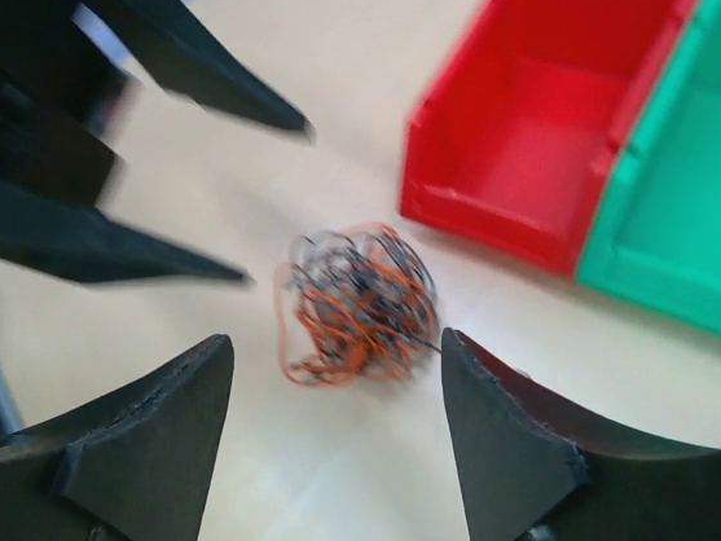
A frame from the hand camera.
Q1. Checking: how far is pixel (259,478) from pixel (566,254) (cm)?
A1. 23.7

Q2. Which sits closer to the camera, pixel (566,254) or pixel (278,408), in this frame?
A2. pixel (566,254)

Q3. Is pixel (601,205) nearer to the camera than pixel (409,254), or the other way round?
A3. pixel (601,205)

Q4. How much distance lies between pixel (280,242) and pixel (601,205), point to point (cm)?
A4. 23.5

